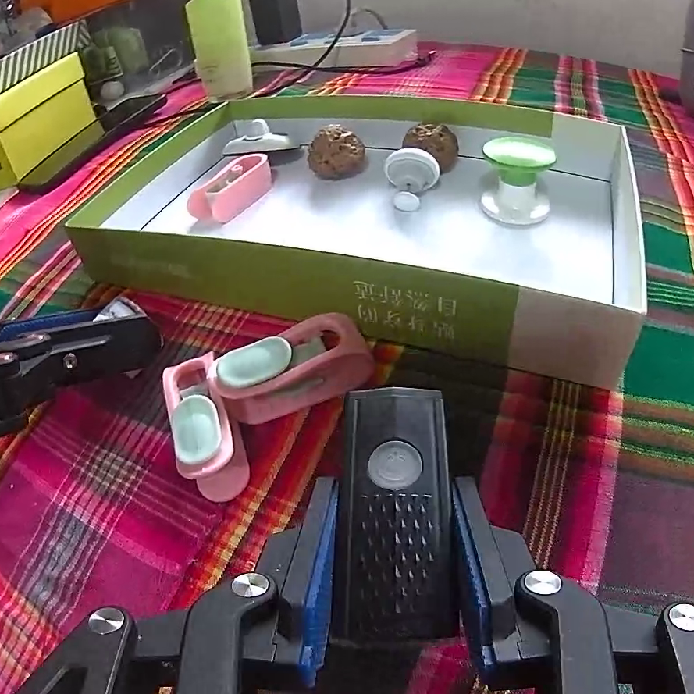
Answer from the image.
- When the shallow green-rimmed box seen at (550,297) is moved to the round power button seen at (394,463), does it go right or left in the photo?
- Left.
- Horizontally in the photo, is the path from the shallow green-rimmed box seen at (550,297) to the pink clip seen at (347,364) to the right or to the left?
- Left.
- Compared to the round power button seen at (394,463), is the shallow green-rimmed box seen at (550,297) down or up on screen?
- Up.
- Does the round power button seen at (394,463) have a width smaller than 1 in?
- Yep.
